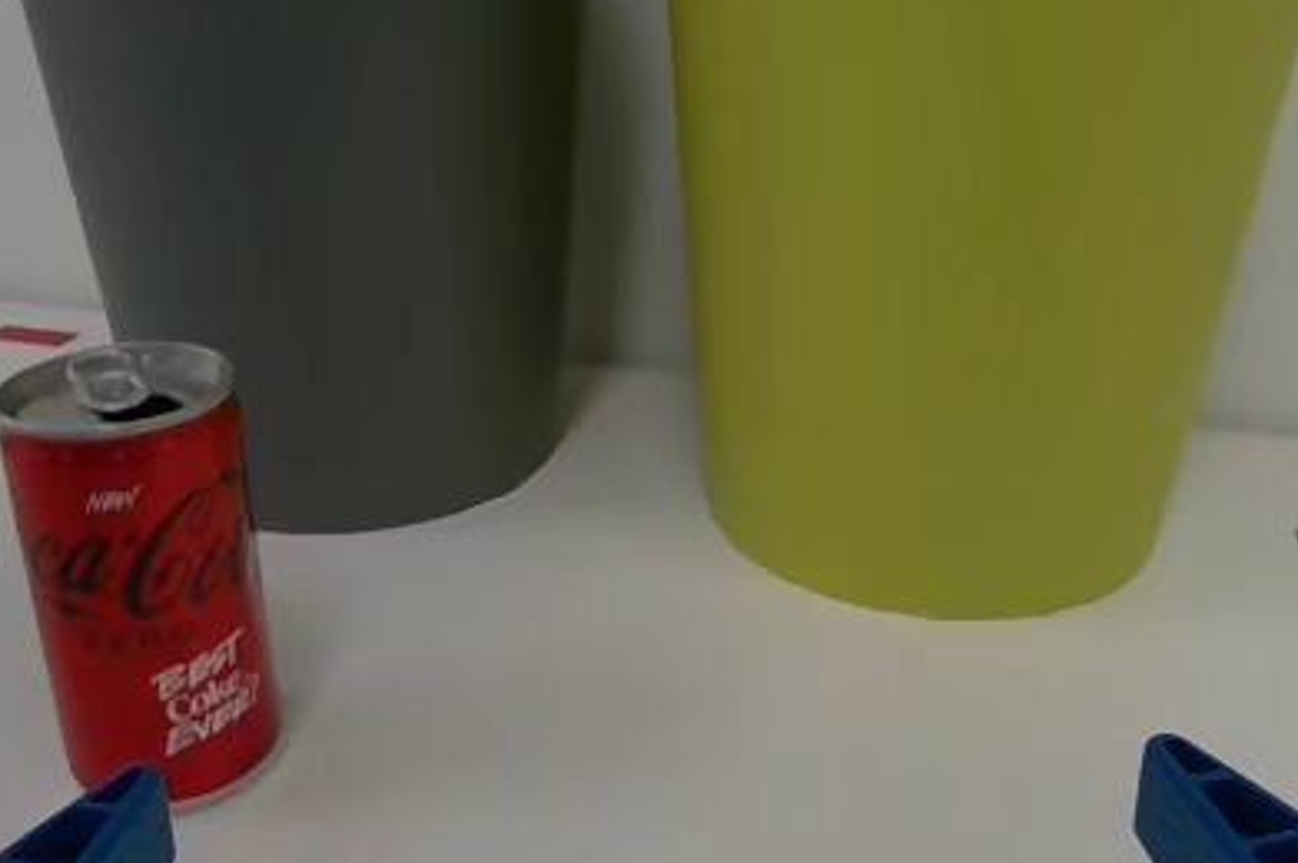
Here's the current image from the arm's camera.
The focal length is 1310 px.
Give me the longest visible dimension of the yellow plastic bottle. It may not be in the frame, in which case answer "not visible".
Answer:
not visible
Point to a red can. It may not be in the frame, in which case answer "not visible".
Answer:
(x=144, y=565)
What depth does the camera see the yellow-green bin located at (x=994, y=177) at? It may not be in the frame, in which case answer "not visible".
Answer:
Roughly 33.2 centimetres.
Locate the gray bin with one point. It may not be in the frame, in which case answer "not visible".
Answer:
(x=300, y=144)
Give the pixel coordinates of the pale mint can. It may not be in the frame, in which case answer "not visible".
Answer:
not visible
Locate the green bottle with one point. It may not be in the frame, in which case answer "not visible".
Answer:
not visible
